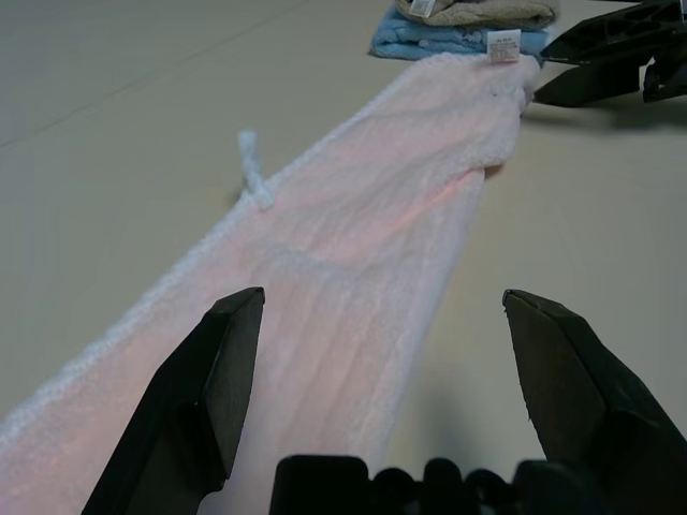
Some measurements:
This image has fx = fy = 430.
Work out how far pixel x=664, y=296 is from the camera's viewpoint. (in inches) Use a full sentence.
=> The range from the camera to pixel x=664, y=296 is 8.5 in.
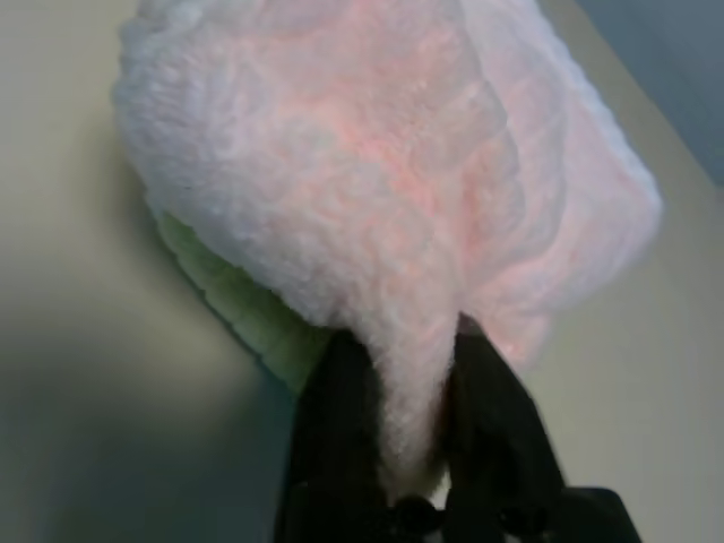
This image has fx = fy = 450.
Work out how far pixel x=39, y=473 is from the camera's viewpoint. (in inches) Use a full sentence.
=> The range from the camera to pixel x=39, y=473 is 4.8 in.
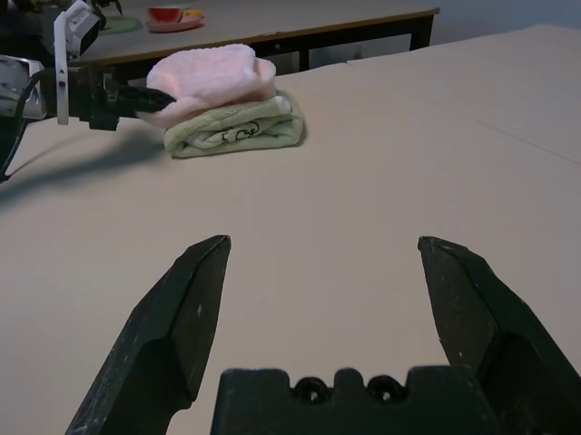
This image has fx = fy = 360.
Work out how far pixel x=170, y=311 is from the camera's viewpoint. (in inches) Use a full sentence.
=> The range from the camera to pixel x=170, y=311 is 3.3 in.
